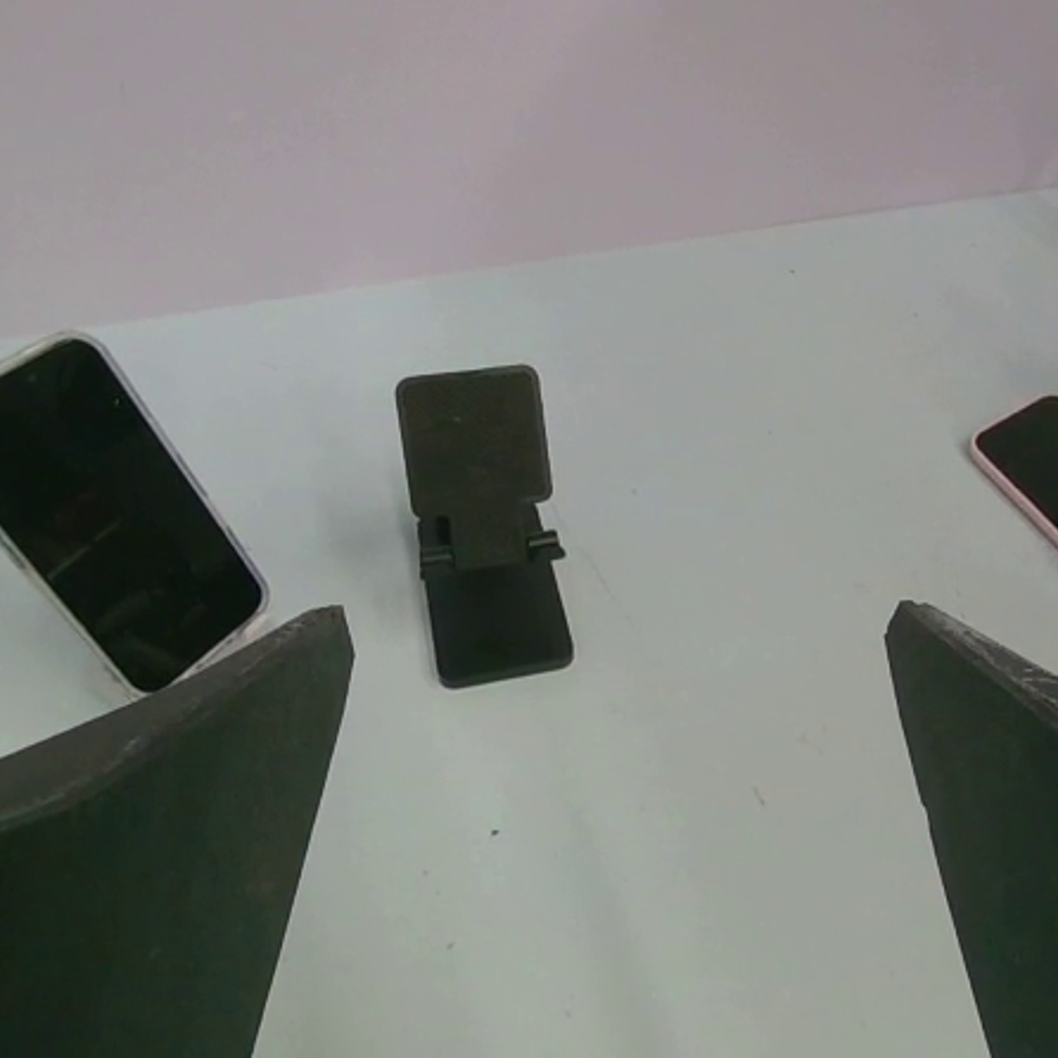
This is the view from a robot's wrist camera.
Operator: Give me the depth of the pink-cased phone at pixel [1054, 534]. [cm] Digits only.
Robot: 56
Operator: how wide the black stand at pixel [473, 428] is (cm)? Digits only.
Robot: 6
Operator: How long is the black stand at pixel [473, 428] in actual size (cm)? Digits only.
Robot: 16
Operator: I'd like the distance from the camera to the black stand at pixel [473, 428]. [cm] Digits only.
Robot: 44
